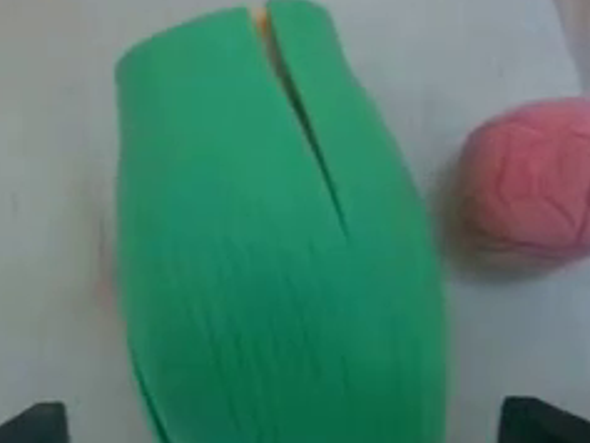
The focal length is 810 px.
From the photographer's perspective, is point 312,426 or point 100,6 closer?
point 312,426

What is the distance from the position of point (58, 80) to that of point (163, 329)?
0.230ft

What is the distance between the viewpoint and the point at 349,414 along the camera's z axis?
0.344ft

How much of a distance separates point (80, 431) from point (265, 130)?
0.241 ft

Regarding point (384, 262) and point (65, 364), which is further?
point (65, 364)

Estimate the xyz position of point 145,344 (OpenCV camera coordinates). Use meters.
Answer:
(-0.021, 0.018, 0.113)

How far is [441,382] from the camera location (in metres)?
0.11

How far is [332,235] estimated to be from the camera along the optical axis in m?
0.10

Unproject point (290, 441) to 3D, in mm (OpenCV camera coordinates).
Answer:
(-1, 29, 105)

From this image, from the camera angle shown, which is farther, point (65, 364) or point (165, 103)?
point (65, 364)

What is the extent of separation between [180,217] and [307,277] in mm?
19

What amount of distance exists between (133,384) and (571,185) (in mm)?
82

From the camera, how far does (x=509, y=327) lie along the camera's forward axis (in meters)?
0.14

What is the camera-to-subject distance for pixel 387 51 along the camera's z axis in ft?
0.50

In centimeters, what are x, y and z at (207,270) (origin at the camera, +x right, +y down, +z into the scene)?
(-1.2, 0.6, 10.6)

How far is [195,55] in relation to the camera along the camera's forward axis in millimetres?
111

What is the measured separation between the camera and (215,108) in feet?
0.36

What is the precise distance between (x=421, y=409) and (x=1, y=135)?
0.10 meters

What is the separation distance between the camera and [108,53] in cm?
15.8

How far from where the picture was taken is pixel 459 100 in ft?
0.49
